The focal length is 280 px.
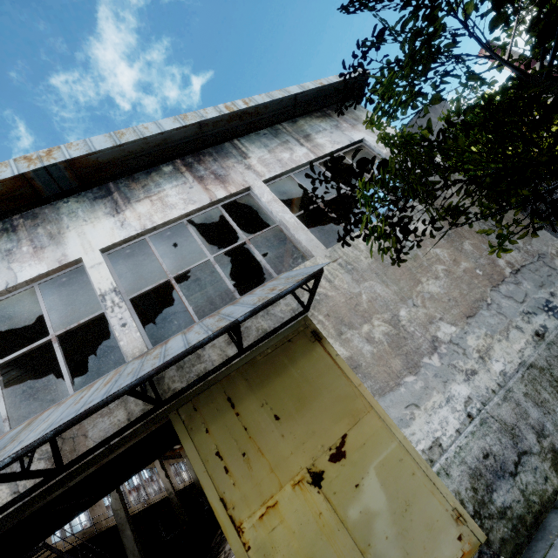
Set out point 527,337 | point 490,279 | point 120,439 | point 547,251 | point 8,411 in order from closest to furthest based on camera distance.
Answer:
point 120,439 < point 8,411 < point 527,337 < point 490,279 < point 547,251

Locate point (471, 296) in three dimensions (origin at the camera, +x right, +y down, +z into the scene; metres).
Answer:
(4.02, 0.37, 5.83)

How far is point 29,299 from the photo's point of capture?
26.7ft

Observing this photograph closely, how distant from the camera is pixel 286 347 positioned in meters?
5.00

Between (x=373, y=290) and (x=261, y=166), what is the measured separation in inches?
176

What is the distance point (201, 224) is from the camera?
1008 cm

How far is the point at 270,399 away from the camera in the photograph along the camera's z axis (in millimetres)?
4539

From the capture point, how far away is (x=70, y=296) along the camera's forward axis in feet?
29.4

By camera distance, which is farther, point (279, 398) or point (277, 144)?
point (277, 144)

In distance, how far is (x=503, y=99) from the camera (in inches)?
238

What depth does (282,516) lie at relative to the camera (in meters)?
3.79

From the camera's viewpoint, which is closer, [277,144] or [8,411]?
[8,411]

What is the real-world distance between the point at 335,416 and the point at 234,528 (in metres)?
2.02

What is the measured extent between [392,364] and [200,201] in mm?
5484

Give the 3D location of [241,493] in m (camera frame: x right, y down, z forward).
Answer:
(-0.53, 3.00, 3.89)

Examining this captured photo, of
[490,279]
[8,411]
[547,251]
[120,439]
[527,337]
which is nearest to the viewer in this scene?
[120,439]

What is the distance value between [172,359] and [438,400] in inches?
172

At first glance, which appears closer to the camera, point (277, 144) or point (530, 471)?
point (530, 471)

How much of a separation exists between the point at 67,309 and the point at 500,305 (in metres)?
12.1

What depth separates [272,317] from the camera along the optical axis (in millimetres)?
5309

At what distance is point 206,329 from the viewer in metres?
3.89

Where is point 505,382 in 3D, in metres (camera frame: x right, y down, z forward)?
(4.02, 1.83, 4.95)

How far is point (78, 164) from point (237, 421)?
258 inches
